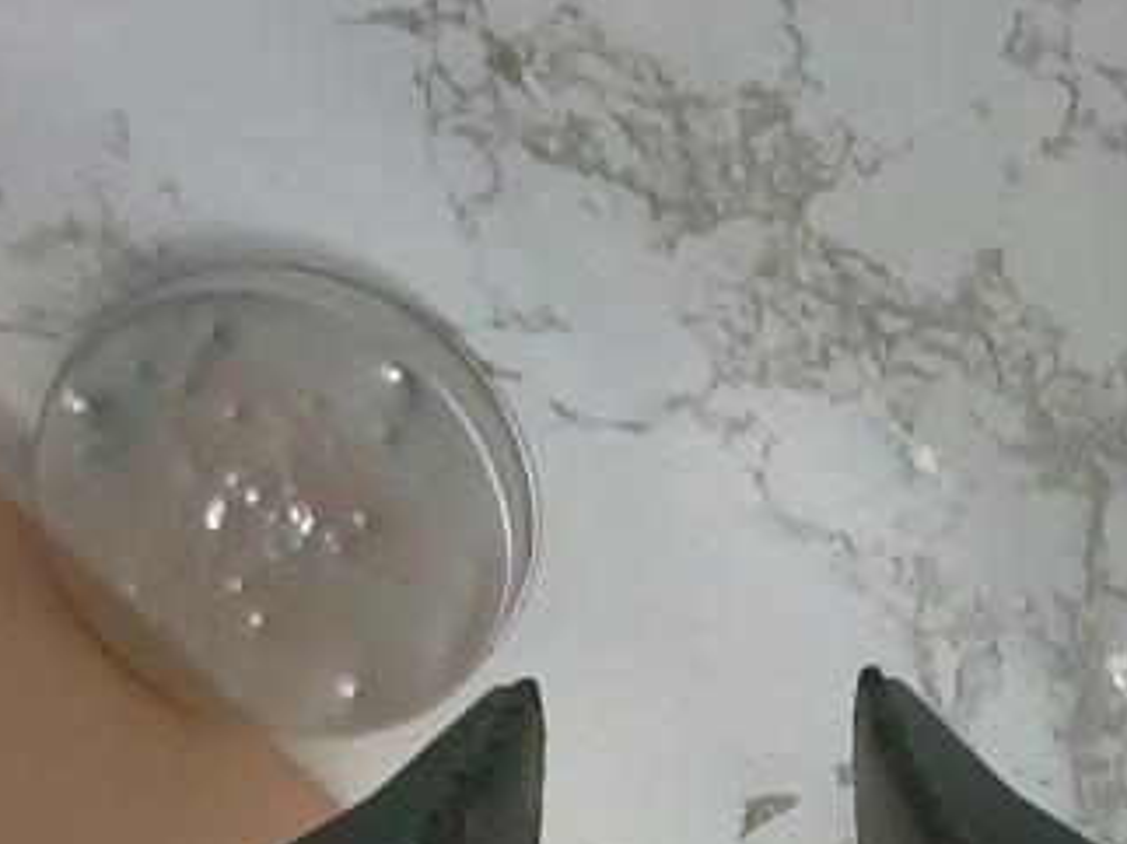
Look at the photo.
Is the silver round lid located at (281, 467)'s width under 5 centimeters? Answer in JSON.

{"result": false}

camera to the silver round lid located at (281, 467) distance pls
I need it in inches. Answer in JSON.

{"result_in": 8.9}

